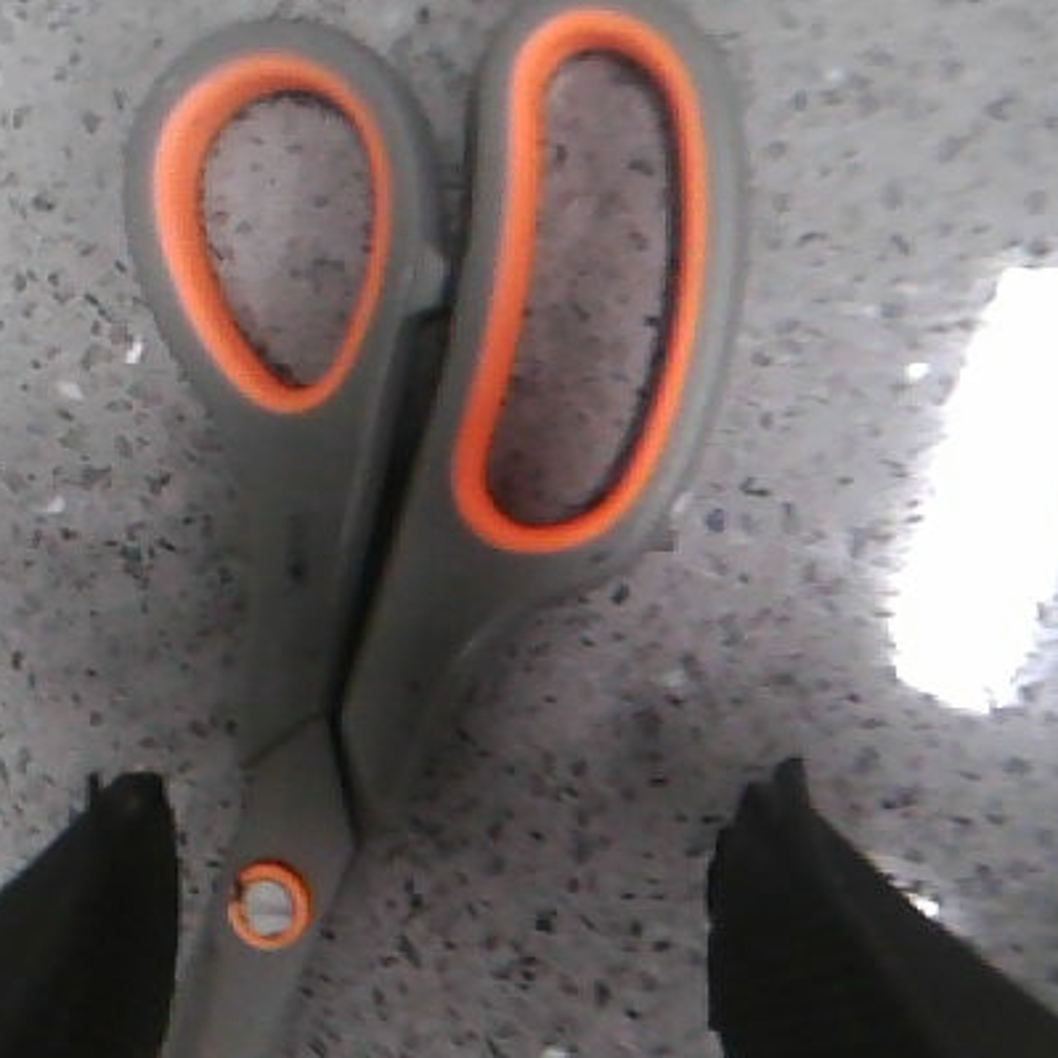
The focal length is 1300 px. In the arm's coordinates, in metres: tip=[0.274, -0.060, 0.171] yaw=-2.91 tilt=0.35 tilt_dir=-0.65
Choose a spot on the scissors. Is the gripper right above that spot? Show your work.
Scissors: at (383, 595)
Where the gripper would land: (531, 724)
Gap right in the picture ≈ -0.017 m
Gap up in the picture ≈ 0.017 m
Picture right, in the arm's axes = (cos(yaw), sin(yaw)) = (cos(-2.91), sin(-2.91)) = (-0.973, -0.230)
Picture up, in the arm's axes = (-sin(yaw), cos(yaw)) = (0.230, -0.973)
Move = gap right × picture right + gap up × picture up = -0.017 × (-0.973, -0.230) + 0.017 × (0.230, -0.973) = (0.020, -0.013) m
Target = tip + move = (0.274, -0.060) + (0.020, -0.013) = (0.294, -0.073) m
Length of the move = √(0.020² + (-0.013)²) = 0.024 m
Lined up (within 0.02 m)? 0.024 ≥ 0.02, so no
